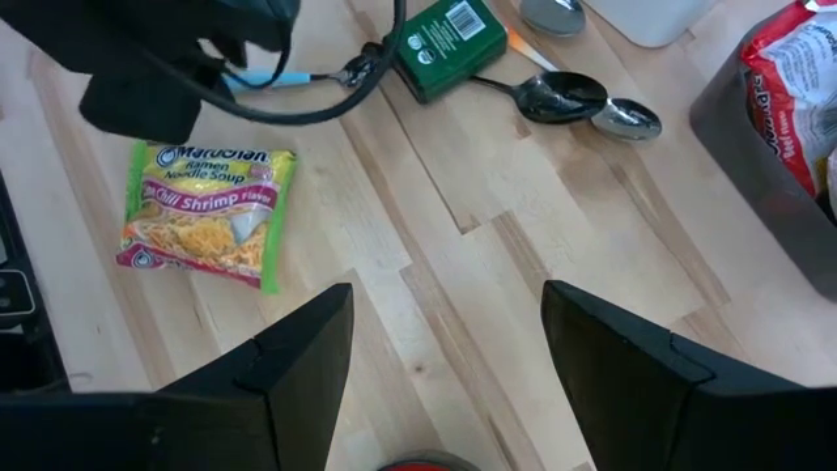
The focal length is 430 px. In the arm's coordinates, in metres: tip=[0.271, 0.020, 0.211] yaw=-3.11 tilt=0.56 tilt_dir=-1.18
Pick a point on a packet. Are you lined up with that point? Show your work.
Packet: pixel (207, 194)
Going straight down, the gripper lands at: (493, 302)
Gap right in the picture ≈ -0.210 m
Gap up in the picture ≈ 0.081 m
Picture right, in the arm's axes = (cos(yaw), sin(yaw)) = (cos(-3.11), sin(-3.11)) = (-1.000, -0.032)
Picture up, in the arm's axes = (-sin(yaw), cos(yaw)) = (0.032, -1.000)
Move = gap right * picture right + gap up * picture up = -0.210 * (-1.000, -0.032) + 0.081 * (0.032, -1.000) = (0.213, -0.074) m
Goal = tip + move = (0.271, 0.020) + (0.213, -0.074) = (0.484, -0.054) m
Length of the move = sqrt(0.213^2 + (-0.074)^2) = 0.225 m
Lined up (within 0.02 m)? 0.225 >= 0.02, so no
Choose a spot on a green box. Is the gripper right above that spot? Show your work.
Green box: pixel (454, 38)
Going straight down, the gripper lands at: (493, 302)
Gap right in the picture ≈ -0.022 m
Gap up in the picture ≈ 0.199 m
Picture right, in the arm's axes = (cos(yaw), sin(yaw)) = (cos(-3.11), sin(-3.11)) = (-1.000, -0.032)
Picture up, in the arm's axes = (-sin(yaw), cos(yaw)) = (0.032, -1.000)
Move = gap right * picture right + gap up * picture up = -0.022 * (-1.000, -0.032) + 0.199 * (0.032, -1.000) = (0.028, -0.198) m
Goal = tip + move = (0.271, 0.020) + (0.028, -0.198) = (0.299, -0.178) m
Length of the move = sqrt(0.028^2 + (-0.198)^2) = 0.200 m
Lined up (within 0.02 m)? 0.200 >= 0.02, so no
